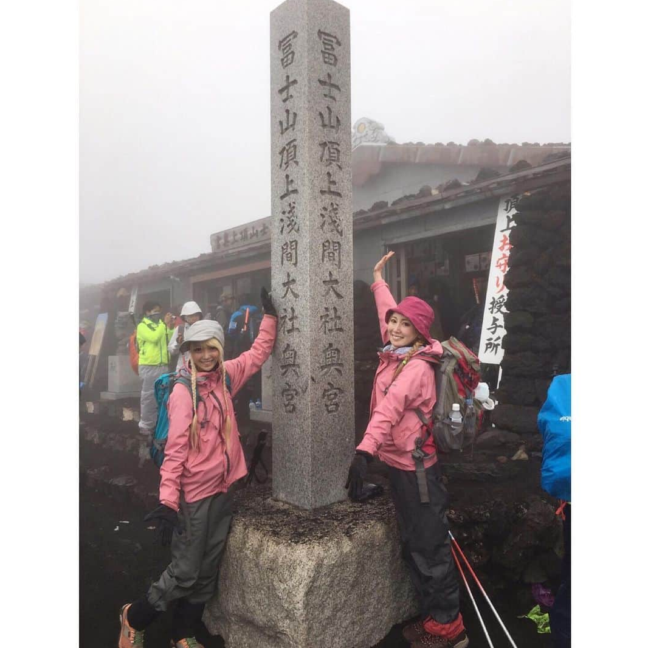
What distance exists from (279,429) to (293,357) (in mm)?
503

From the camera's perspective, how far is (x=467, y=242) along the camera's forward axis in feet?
19.1

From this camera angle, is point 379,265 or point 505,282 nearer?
point 379,265

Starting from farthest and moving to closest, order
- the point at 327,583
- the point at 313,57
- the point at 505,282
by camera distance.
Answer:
the point at 505,282 > the point at 313,57 > the point at 327,583

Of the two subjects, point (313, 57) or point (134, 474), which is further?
point (134, 474)

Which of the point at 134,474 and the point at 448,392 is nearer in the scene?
the point at 448,392

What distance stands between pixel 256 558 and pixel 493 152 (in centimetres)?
563

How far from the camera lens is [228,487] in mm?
2744

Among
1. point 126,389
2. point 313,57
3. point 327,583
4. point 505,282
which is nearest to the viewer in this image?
point 327,583

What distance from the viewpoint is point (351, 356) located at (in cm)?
317

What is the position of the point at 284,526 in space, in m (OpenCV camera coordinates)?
(-0.22, 1.13, 2.75)

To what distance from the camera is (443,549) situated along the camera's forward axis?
2.63 metres

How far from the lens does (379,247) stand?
6.01 m

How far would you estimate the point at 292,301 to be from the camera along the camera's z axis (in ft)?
9.95

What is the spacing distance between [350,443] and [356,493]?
0.77 metres

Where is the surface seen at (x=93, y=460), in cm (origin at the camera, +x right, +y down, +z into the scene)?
(-296, 175, 635)

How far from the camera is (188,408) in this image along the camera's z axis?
252 cm

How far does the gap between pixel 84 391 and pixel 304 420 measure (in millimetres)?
5153

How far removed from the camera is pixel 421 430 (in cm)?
265

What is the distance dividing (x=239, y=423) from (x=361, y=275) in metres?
2.55

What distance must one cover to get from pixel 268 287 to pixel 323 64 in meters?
3.91

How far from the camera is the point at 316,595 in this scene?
2.47 meters

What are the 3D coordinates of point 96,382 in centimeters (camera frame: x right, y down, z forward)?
(-318, 81, 693)
